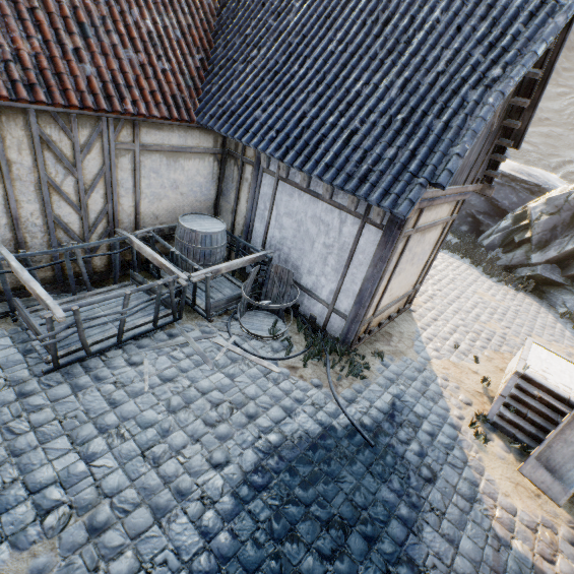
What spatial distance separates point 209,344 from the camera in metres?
5.52

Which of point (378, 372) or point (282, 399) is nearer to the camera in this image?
point (282, 399)

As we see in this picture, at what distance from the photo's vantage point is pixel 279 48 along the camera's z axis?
5848 millimetres

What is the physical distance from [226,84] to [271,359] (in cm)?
499

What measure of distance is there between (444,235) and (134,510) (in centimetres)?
718

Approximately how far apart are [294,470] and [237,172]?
564 cm

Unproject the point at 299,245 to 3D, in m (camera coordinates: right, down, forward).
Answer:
(0.25, -0.79, 6.29)

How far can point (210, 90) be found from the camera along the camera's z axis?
614cm

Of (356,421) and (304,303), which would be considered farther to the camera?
(304,303)

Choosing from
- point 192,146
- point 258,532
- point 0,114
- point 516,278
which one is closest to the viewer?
point 258,532

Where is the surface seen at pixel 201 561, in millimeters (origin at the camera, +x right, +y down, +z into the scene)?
(-813, 2632, 3068)

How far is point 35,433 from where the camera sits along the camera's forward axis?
148 inches

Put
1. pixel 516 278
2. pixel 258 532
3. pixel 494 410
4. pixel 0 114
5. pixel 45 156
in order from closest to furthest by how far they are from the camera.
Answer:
1. pixel 258 532
2. pixel 0 114
3. pixel 45 156
4. pixel 494 410
5. pixel 516 278

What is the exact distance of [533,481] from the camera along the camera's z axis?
455 centimetres

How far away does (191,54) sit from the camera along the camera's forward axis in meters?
6.28

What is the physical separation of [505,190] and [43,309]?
1722 cm

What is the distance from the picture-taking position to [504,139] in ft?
20.4

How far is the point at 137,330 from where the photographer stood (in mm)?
5266

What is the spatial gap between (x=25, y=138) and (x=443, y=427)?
24.3 feet

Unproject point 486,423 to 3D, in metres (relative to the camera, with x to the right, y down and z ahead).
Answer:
(3.35, 2.29, 5.27)

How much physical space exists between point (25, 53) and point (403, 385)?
7.32 m

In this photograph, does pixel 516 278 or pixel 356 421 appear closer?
pixel 356 421

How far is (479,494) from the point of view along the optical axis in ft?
13.9
